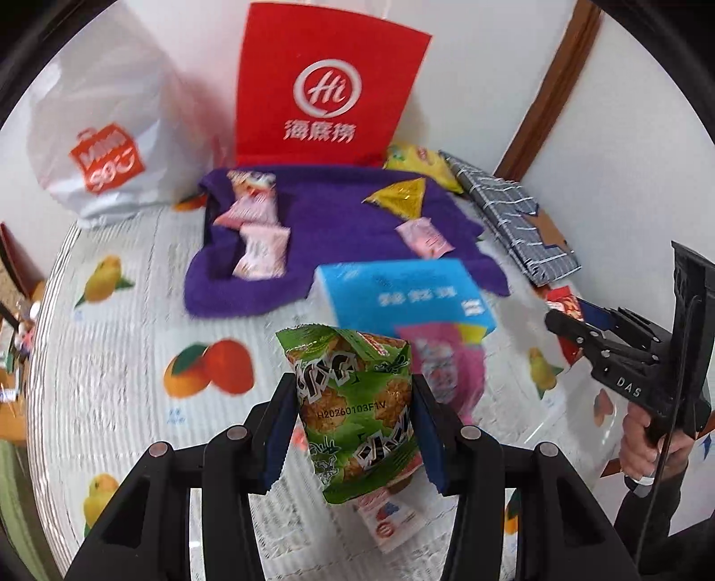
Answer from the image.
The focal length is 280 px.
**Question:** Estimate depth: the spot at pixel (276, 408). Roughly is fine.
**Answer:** about 9 centimeters

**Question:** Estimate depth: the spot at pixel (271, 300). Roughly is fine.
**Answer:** about 23 centimeters

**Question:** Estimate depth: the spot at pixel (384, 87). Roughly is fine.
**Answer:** about 27 centimeters

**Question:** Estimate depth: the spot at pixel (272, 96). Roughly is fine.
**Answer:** about 25 centimeters

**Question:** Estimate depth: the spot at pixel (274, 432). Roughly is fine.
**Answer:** about 8 centimeters

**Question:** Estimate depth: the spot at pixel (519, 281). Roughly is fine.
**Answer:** about 38 centimeters

